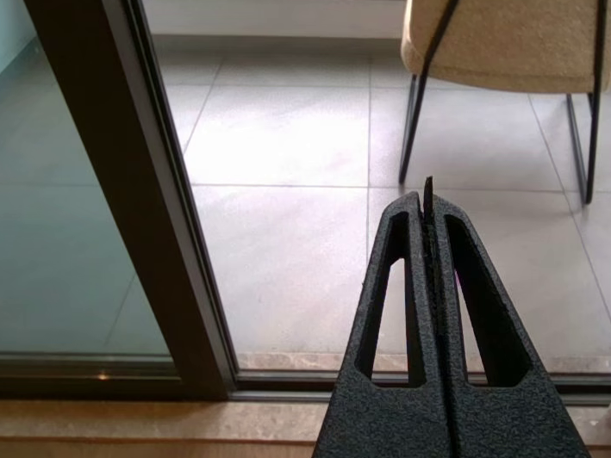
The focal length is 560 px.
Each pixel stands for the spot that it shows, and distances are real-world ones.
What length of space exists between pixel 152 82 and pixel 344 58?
69.59 inches

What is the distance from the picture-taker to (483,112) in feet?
6.696

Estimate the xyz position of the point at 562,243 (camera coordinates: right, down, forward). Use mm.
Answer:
(728, 41, 1515)

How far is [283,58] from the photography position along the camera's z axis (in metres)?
2.408

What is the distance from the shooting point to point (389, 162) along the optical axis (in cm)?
185.1

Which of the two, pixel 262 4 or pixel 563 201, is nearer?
pixel 563 201

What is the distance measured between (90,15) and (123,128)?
0.143 m

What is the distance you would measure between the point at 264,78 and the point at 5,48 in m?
1.664

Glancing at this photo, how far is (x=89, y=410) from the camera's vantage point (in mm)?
1192

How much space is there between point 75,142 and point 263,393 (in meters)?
0.680

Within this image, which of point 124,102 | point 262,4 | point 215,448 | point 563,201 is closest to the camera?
point 124,102

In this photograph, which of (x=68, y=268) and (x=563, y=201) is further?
(x=563, y=201)

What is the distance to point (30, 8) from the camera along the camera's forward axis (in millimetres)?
634

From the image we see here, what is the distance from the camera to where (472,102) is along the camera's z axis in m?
2.092

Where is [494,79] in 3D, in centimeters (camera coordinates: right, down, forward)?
(49.9, -39.5, 144.4)

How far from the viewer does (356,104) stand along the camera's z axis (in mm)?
2129

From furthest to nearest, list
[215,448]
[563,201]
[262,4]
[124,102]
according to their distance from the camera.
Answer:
1. [262,4]
2. [563,201]
3. [215,448]
4. [124,102]

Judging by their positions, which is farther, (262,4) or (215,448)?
(262,4)

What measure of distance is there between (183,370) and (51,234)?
1.208 feet

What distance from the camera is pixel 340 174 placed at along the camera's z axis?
5.930 ft

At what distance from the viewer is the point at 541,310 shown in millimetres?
1346

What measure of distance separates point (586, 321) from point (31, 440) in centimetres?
126.1

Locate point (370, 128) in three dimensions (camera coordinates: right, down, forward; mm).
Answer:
(234, -355, 2000)
